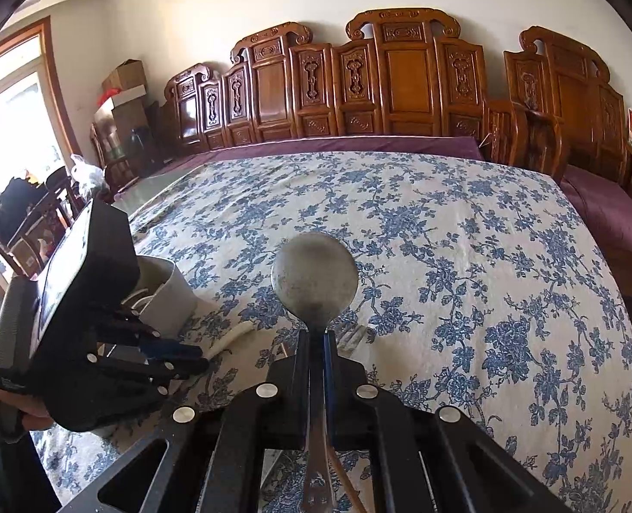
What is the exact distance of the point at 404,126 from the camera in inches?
41.01

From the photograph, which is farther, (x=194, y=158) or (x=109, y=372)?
(x=194, y=158)

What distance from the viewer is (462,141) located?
0.884 m

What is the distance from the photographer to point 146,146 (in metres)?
1.532

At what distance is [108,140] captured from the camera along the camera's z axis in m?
1.436

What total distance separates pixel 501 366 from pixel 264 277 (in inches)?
10.09

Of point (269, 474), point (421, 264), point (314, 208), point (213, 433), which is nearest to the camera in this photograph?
point (213, 433)

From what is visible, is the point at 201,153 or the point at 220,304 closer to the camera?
the point at 220,304

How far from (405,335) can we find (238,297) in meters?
0.176

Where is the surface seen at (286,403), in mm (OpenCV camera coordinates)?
(-9, 46, 75)

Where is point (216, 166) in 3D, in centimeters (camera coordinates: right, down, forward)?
(-29.3, -27.0, 72.2)

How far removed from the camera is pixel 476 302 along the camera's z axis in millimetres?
215

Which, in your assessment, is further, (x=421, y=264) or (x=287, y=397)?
(x=421, y=264)

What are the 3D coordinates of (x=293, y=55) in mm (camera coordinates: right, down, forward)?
(-115, -1044, 1078)

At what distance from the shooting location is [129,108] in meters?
1.429

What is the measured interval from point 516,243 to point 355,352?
0.818ft

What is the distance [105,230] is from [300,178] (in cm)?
43.5

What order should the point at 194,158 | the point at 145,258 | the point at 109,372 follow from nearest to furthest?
the point at 109,372, the point at 145,258, the point at 194,158

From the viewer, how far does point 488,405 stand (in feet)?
0.465

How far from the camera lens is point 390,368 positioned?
18.6 centimetres

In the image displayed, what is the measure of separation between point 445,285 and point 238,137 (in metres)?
1.536

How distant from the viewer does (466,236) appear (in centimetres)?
29.1

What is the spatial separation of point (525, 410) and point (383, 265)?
0.202 meters
